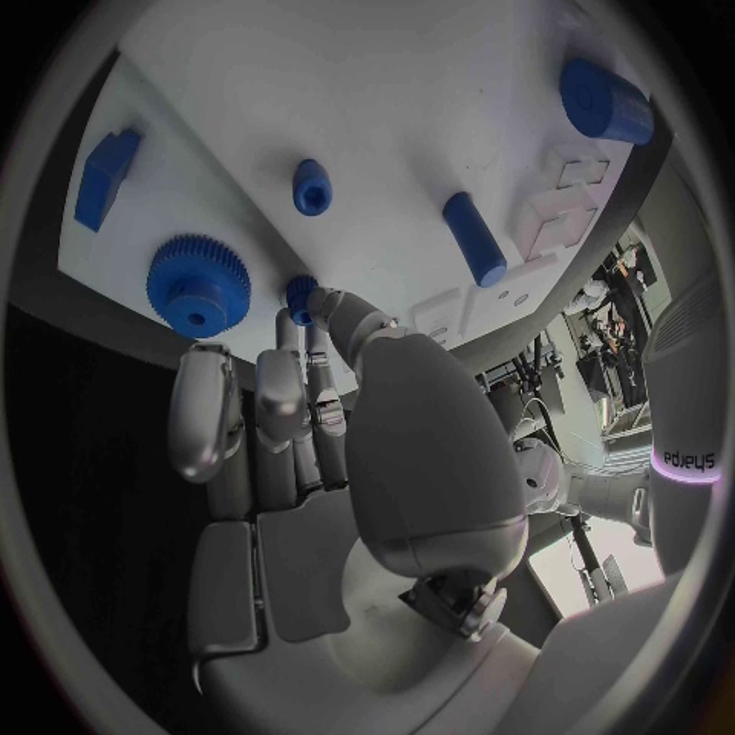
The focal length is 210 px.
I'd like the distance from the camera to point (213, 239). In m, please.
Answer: 0.076 m
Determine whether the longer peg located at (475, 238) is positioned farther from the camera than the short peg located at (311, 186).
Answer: yep
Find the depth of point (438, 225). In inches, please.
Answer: 3.7 in
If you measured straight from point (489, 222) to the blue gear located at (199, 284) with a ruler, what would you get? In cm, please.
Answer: 17.3 cm
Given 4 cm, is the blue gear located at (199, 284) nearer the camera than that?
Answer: nope
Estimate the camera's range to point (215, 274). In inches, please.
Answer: 3.2 in
